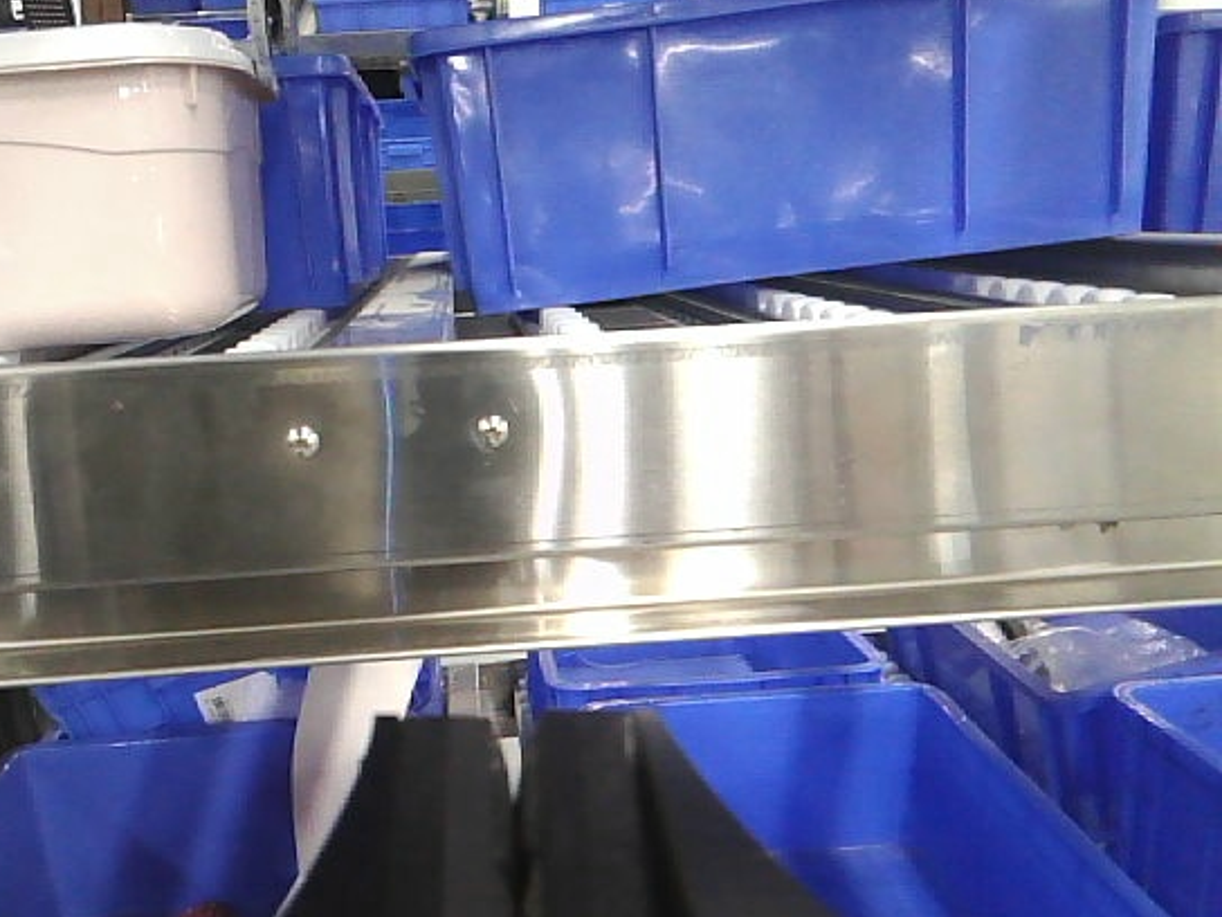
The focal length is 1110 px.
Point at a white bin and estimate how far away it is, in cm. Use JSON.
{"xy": [12, 192], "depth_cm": 51.9}
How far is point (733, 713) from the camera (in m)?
0.970
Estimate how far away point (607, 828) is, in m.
0.096
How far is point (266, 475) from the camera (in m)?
0.335
